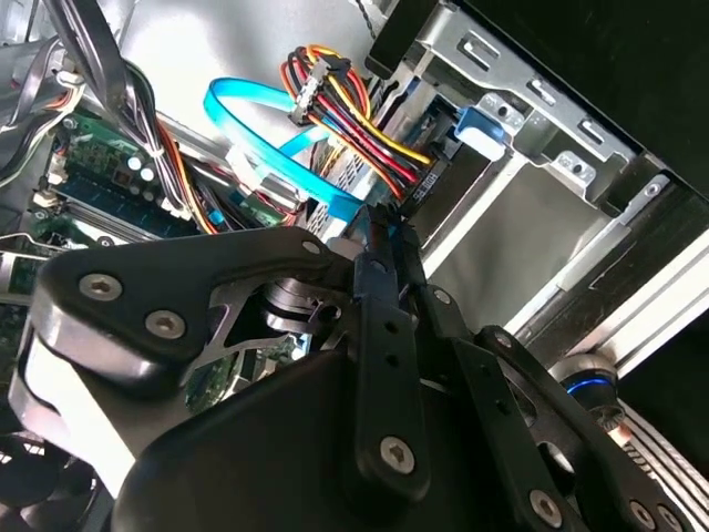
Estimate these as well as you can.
What depth does the camera see the spot at (x=637, y=81) at? Answer in a sentence.

From the viewpoint of this photo, the spot at (x=637, y=81) is 122 millimeters away.

Hey, which is nearer the camera, the spot at (x=491, y=381) or the black power plug seen at (x=427, y=183)? Answer in a sentence.

From the camera's viewpoint, the closer of the spot at (x=491, y=381) and the black power plug seen at (x=427, y=183) is the spot at (x=491, y=381).

depth of the spot at (x=205, y=311)
Answer in a sentence.

The camera sees the spot at (x=205, y=311) at a depth of 77 millimeters.

Can you tell me which is farther away, the spot at (x=55, y=467) or the spot at (x=372, y=208)? Answer in a sentence.

Comparing the spot at (x=55, y=467) with the spot at (x=372, y=208), the object at greater depth is the spot at (x=55, y=467).

Distance, the spot at (x=55, y=467) to the black power plug seen at (x=427, y=183)? Answer in a sentence.

Measured in 3D, the distance from the spot at (x=55, y=467) to the black power plug seen at (x=427, y=183) is 339 millimeters.

Which of these two is further from the camera: the spot at (x=337, y=347), the spot at (x=592, y=381)? Answer in a sentence.

Of the spot at (x=337, y=347) and the spot at (x=592, y=381), the more distant from the viewpoint is the spot at (x=592, y=381).

